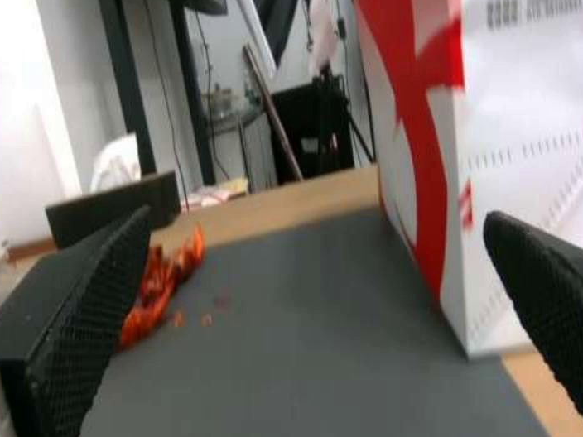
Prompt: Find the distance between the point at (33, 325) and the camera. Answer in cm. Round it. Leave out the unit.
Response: 8

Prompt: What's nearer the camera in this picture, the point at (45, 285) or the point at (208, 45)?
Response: point at (45, 285)

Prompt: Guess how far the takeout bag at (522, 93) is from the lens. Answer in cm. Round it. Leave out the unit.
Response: 22

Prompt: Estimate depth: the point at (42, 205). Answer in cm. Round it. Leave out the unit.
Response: 85

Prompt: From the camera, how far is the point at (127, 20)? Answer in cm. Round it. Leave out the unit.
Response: 99

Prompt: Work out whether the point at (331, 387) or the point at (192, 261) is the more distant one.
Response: point at (192, 261)

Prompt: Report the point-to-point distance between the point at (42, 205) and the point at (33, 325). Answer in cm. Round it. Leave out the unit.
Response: 91

